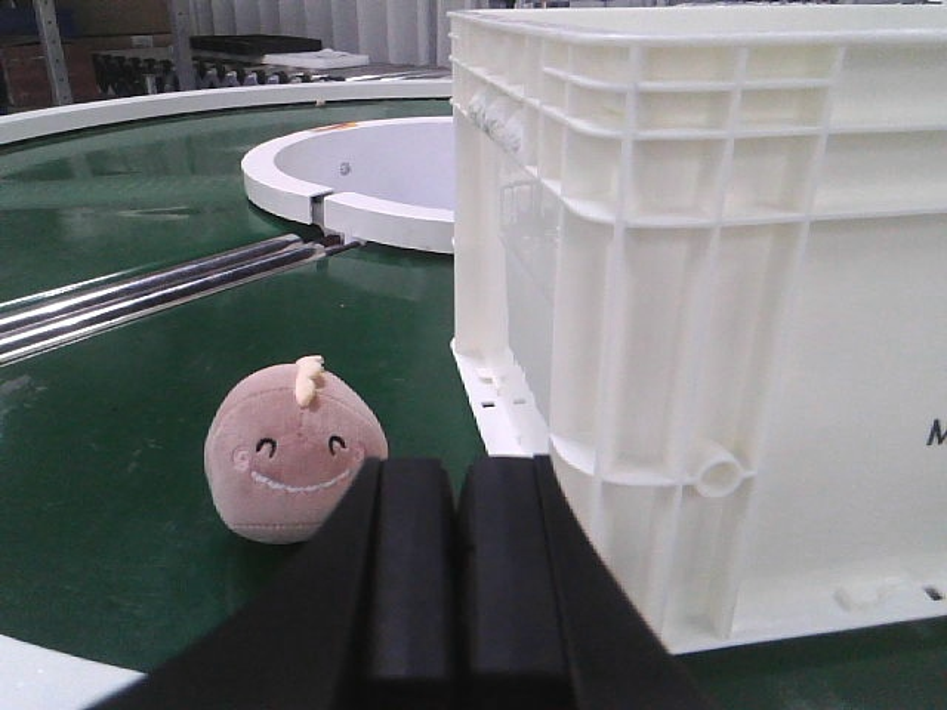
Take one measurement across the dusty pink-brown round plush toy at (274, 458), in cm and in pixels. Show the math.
Real size: about 7.8 cm
Edge pixels: (219, 514), (348, 385)
Size in the image = sqrt((348 - 219)^2 + (514 - 385)^2) = 182 px
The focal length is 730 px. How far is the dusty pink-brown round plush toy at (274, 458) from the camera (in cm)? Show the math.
Distance from the camera = focal length * real size / size in the image = 730 * 7.8 / 182 = 31.3 cm
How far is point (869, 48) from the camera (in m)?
0.191
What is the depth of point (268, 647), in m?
0.069
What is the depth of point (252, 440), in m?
0.308
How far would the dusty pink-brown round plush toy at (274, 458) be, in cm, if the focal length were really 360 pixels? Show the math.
Distance from the camera = focal length * real size / size in the image = 360 * 7.8 / 182 = 15.4 cm
